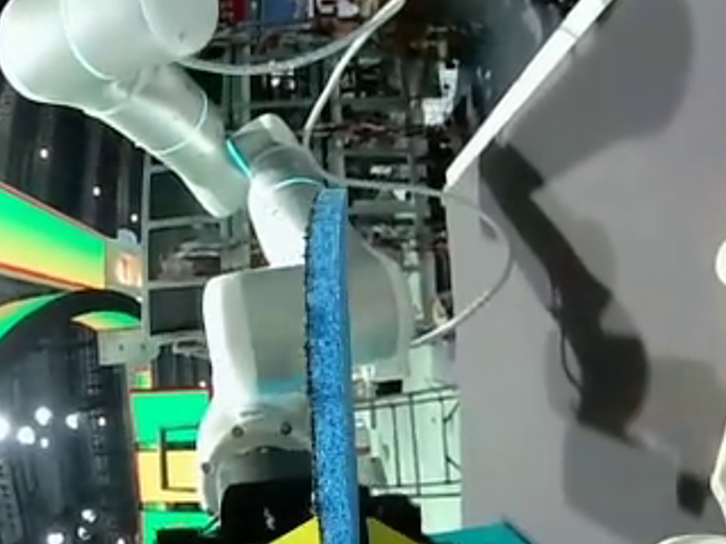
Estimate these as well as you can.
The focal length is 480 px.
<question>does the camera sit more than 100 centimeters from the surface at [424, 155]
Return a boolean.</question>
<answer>True</answer>
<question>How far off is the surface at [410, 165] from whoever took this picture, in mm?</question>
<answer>2601 millimeters</answer>
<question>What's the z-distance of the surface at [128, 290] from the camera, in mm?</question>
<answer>6642 millimeters</answer>
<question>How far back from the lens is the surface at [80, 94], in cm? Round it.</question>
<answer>35 centimeters</answer>
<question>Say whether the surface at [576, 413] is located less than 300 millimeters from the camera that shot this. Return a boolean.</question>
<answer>False</answer>
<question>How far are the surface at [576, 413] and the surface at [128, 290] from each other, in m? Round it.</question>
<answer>7.21 meters</answer>
